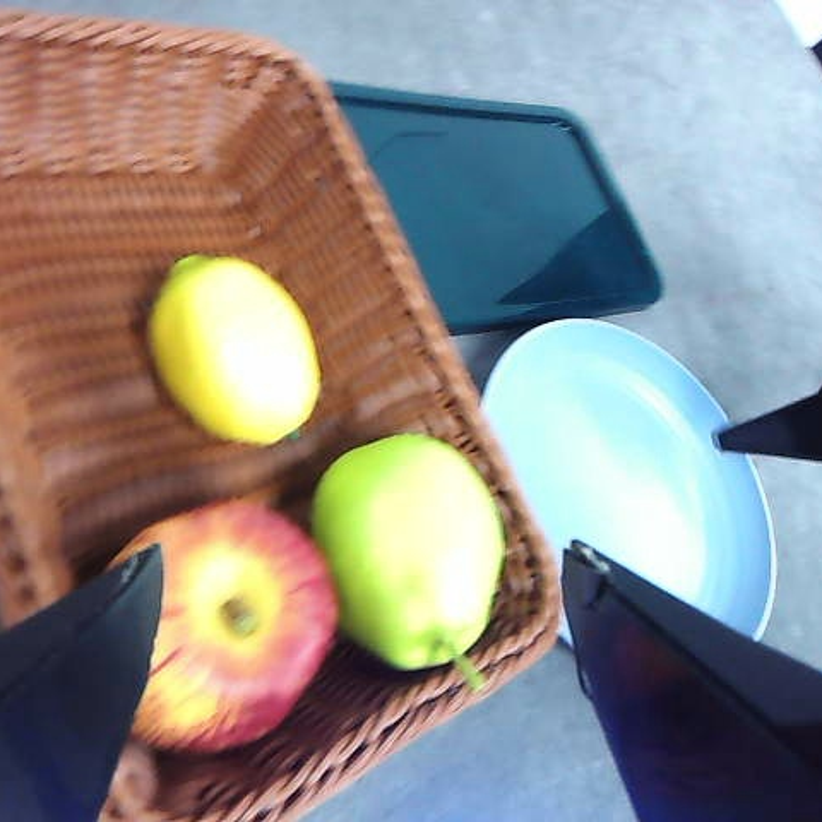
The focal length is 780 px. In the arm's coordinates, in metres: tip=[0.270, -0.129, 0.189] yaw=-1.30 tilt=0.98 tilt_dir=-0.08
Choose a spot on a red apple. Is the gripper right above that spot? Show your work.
Red apple: at (232, 619)
Spot straight below the gripper: (132, 726)
Gap right in the image ≈ 0.010 m
Gap up in the image ≈ 0.021 m
Image right, in the arm's axes = (cos(yaw), sin(yaw)) = (cos(-1.30), sin(-1.30)) = (0.267, -0.964)
Image up, in the arm's axes = (-sin(yaw), cos(yaw)) = (0.964, 0.267)
Move = gap right * image right + gap up * image up = 0.010 * (0.267, -0.964) + 0.021 * (0.964, 0.267) = (0.023, -0.004) m
New position = tip + move = (0.270, -0.129) + (0.023, -0.004) = (0.293, -0.133) m
Length of the move = sqrt(0.023^2 + (-0.004)^2) = 0.023 m
Lined up (within 0.02 m)? 0.023 >= 0.02, so no
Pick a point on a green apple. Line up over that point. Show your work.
Green apple: at (410, 547)
Spot straight below the gripper: (132, 726)
Gap right in the image ≈ 0.068 m
Gap up in the image ≈ 0.051 m
Image right, in the arm's axes = (cos(yaw), sin(yaw)) = (cos(-1.30), sin(-1.30)) = (0.267, -0.964)
Image up, in the arm's axes = (-sin(yaw), cos(yaw)) = (0.964, 0.267)
Move = gap right * image right + gap up * image up = 0.068 * (0.267, -0.964) + 0.051 * (0.964, 0.267) = (0.067, -0.052) m
New position = tip + move = (0.270, -0.129) + (0.067, -0.052) = (0.337, -0.181) m
Length of the move = sqrt(0.067^2 + (-0.052)^2) = 0.085 m
Lined up to begin with (within 0.02 m)? 0.085 >= 0.02, so no
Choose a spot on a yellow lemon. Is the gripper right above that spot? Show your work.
Yellow lemon: at (232, 348)
Spot straight below the gripper: (132, 726)
Gap right in the image ≈ 0.003 m
Gap up in the image ≈ 0.120 m
Image right, in the arm's axes = (cos(yaw), sin(yaw)) = (cos(-1.30), sin(-1.30)) = (0.267, -0.964)
Image up, in the arm's axes = (-sin(yaw), cos(yaw)) = (0.964, 0.267)
Move = gap right * image right + gap up * image up = 0.003 * (0.267, -0.964) + 0.120 * (0.964, 0.267) = (0.116, 0.029) m
New position = tip + move = (0.270, -0.129) + (0.116, 0.029) = (0.386, -0.100) m
Length of the move = sqrt(0.116^2 + 0.029^2) = 0.120 m
Lined up (within 0.02 m)? 0.120 >= 0.02, so no
